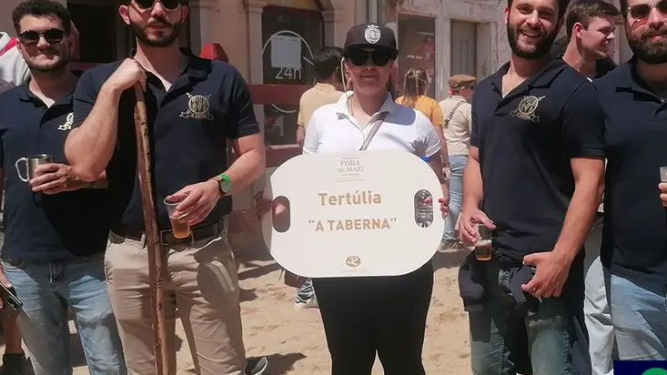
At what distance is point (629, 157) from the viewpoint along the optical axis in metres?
2.51

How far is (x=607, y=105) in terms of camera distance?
259cm

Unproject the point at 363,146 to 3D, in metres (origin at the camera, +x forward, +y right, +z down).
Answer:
(3.12, 0.11, -0.15)

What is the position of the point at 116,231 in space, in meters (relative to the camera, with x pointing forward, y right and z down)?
(2.94, -0.76, 0.15)

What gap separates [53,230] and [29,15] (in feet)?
2.78

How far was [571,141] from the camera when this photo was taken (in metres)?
2.64

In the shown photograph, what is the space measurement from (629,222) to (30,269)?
2.21 meters

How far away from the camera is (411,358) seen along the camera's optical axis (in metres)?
3.09

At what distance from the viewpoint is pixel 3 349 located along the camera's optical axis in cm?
540

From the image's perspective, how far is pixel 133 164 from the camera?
2891mm

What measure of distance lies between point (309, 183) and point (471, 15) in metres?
9.68

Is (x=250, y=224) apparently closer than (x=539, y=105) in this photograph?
No

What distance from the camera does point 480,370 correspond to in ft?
9.96

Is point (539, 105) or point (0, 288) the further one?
point (0, 288)

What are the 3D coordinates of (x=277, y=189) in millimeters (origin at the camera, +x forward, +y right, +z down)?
(3099, -210, 8)

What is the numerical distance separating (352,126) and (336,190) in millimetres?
285

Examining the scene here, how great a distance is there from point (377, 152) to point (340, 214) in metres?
0.27

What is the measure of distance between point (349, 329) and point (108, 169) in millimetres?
1047

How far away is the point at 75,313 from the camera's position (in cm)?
327

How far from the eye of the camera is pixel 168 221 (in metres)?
2.84
